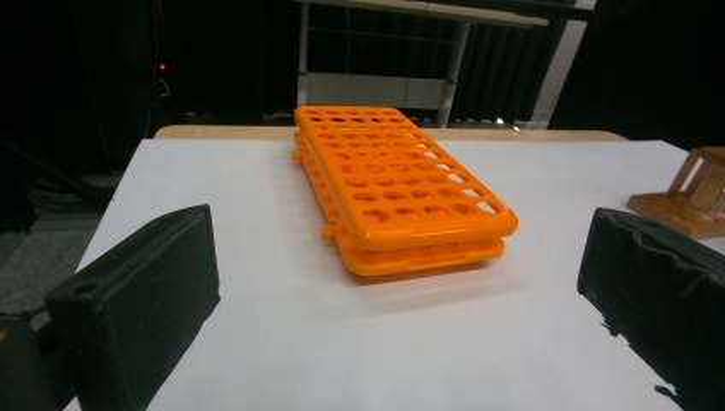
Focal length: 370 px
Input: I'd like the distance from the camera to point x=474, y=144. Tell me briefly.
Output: Relative to the camera, point x=474, y=144 sits at a depth of 0.514 meters.
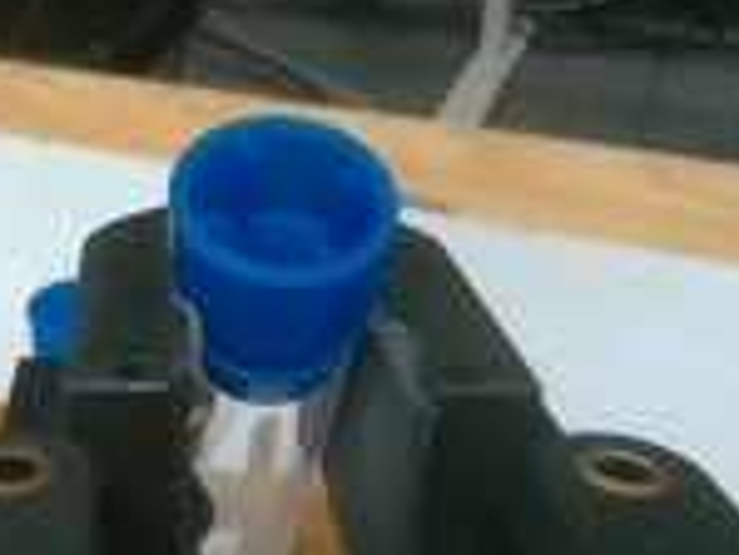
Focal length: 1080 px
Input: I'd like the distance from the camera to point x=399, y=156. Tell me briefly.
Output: Relative to the camera, point x=399, y=156 sits at a depth of 0.477 meters.
